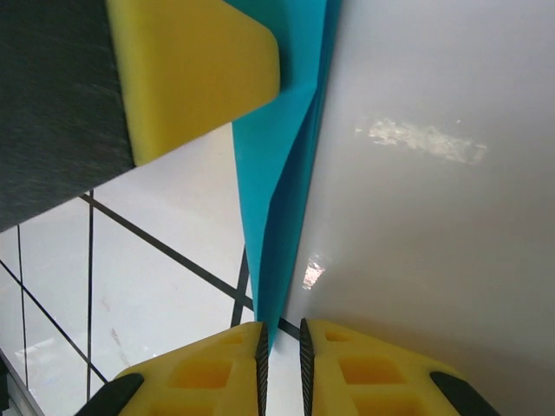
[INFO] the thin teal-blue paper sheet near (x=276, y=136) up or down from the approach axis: up
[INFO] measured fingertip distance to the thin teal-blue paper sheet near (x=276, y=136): 5.5 centimetres
